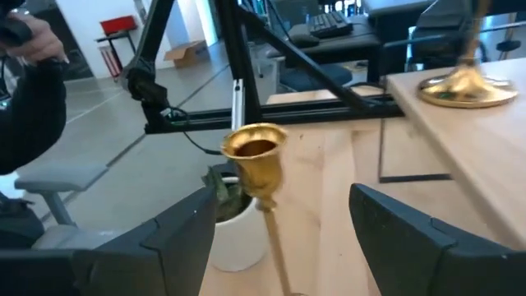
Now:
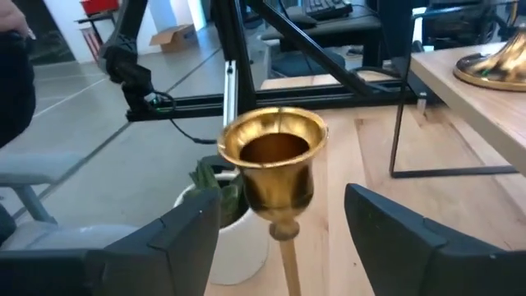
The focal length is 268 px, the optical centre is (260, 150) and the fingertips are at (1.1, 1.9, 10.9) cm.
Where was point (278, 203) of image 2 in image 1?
[259, 183]
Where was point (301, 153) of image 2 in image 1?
[271, 149]
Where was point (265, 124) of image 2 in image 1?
[251, 134]
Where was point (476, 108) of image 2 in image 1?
[427, 123]
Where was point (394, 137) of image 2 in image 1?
[379, 147]
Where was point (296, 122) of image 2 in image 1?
[269, 132]
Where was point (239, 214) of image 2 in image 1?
[242, 208]
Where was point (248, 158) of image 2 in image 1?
[240, 154]
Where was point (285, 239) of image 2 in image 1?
[267, 212]
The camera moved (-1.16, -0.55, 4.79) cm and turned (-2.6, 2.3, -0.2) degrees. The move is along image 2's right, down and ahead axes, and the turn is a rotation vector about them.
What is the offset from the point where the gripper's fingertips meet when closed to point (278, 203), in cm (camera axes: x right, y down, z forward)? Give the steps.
Same point in image 1: (259, 183)
Lens distortion: small
With the camera's turn undone = (259, 183) rotated by (2.6, -2.3, 0.2) degrees = (248, 171)
Disparity in y = 171 - 203 = -32 px
Pixels from centre = 171 - 150 = 21 px
Depth = (focal length × move down - pixels from centre × move ahead) / disparity = (268 × (-0.55) - 21 × 4.79) / (-32) = (-147.4 - 100.59) / (-32) = -247.99 / (-32) = 7.7 cm
Right of the camera = (x - centre x) × depth / focal length = (278 - 260) × 7.7 / 268 = 0.5 cm
Down from the camera = (y - centre y) × depth / focal length = (203 - 150) × 7.7 / 268 = 1.5 cm
From the fingertips = (right, down, depth) - fingertips = (0.5, 1.5, 7.7) - (1.1, 1.9, 10.9) = (-0.6, -0.4, -3.2) cm
If I closed now, would that point be between the fingertips? maybe
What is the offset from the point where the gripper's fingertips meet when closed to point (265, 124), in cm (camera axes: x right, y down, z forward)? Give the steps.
Same point in image 1: (251, 134)
Lens distortion: small
With the camera's turn undone = (251, 134) rotated by (2.6, -2.3, 0.2) degrees = (240, 122)
Disparity in x = 240 - 265 = -25 px
Pixels from centre = 240 - 260 = -20 px
Depth = (focal length × move right - pixels from centre × move ahead) / disparity = (268 × (-1.16) - (-20) × 4.79) / (-25) = (-310.88 - (-95.8)) / (-25) = -215.08 / (-25) = 8.6 cm
Right of the camera = (x - centre x) × depth / focal length = (265 - 260) × 8.6 / 268 = 0.2 cm
Down from the camera = (y - centre y) × depth / focal length = (124 - 150) × 8.6 / 268 = -0.8 cm
From the fingertips = (right, down, depth) - fingertips = (0.2, -0.8, 8.6) - (1.1, 1.9, 10.9) = (-0.9, -2.7, -2.3) cm
If I closed now, would that point be between the fingertips? no
